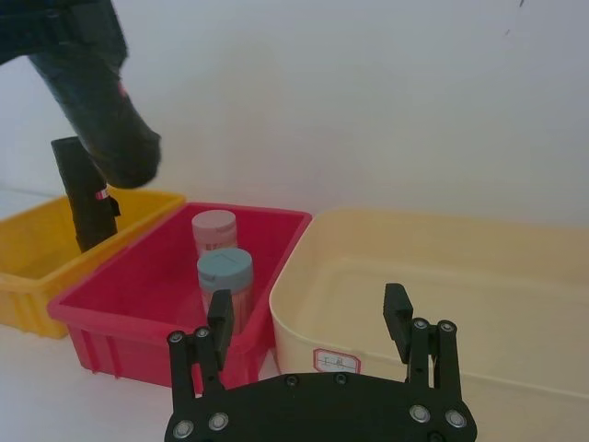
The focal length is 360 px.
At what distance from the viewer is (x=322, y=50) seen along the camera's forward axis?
437 mm

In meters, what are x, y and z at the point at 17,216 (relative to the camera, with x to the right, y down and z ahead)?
(-0.341, -0.005, 0.439)

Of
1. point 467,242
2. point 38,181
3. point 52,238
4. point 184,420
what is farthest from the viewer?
point 38,181

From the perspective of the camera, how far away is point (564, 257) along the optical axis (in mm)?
403

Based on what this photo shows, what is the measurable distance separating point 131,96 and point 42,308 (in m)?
0.344

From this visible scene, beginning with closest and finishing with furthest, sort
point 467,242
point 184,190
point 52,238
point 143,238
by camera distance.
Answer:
point 143,238 → point 467,242 → point 52,238 → point 184,190

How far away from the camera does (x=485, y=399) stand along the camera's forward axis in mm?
214

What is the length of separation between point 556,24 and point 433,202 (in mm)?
220

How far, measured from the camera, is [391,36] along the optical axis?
1.335ft

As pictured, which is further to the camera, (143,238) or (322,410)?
(143,238)

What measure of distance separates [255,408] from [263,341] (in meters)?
0.190

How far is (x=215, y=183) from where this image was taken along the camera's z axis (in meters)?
0.559

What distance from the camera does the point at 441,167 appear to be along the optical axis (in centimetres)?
44.9

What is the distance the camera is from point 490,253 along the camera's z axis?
423 millimetres

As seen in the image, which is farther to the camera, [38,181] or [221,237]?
[38,181]

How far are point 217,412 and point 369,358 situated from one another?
0.137 m

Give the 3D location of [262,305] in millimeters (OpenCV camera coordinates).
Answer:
(-27, 68, 291)

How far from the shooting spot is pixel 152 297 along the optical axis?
1.304ft

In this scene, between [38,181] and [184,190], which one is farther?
[38,181]

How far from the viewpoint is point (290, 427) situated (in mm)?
100

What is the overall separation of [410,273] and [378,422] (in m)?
0.360

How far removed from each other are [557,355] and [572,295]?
0.331 ft

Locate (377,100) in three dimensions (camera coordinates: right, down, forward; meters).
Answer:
(0.100, -0.147, 0.441)
